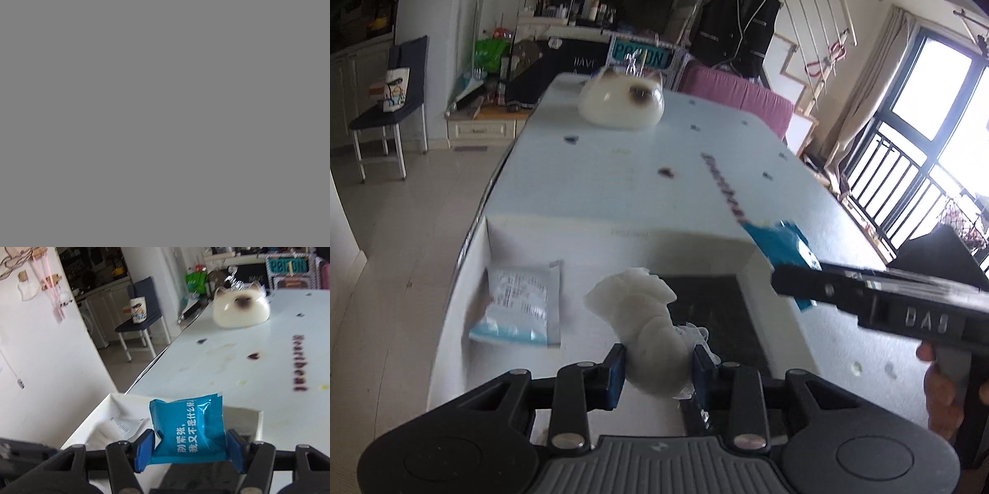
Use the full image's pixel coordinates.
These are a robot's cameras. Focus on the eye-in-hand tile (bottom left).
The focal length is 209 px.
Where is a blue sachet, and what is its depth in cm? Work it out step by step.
Position in the image: (189, 430)
Endpoints: (182, 399), (187, 463)
Size in pixels = √((187 − 182)² + (463 − 399)²) = 64 px
True size ≈ 4.6 cm
Distance from the camera = focal length × true size / size in pixels = 209 × 4.6 / 64 = 15.0 cm
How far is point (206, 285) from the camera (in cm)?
205.0
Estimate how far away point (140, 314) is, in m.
1.814
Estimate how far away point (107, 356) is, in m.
2.603
